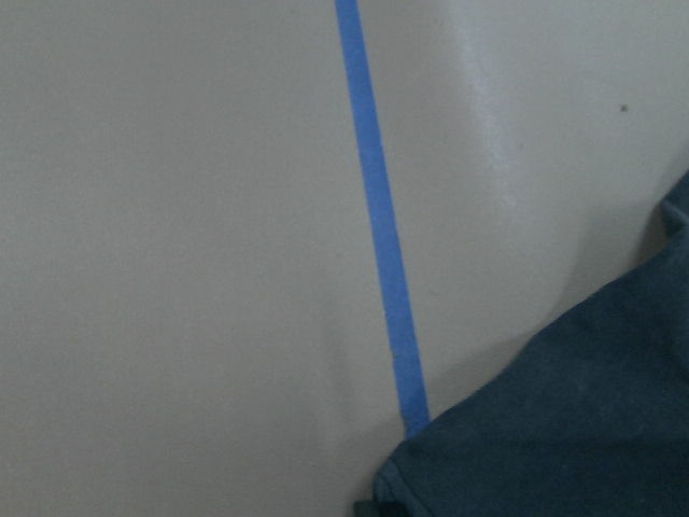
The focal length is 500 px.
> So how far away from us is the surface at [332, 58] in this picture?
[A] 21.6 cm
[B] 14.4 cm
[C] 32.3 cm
A
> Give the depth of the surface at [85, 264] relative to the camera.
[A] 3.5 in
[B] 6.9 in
B
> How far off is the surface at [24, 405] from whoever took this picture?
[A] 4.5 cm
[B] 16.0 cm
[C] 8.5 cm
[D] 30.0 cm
B
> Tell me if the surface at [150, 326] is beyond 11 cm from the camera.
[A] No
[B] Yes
B
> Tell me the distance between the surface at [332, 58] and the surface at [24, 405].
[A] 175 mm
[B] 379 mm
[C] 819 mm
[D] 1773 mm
A
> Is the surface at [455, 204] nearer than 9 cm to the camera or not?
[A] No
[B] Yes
A
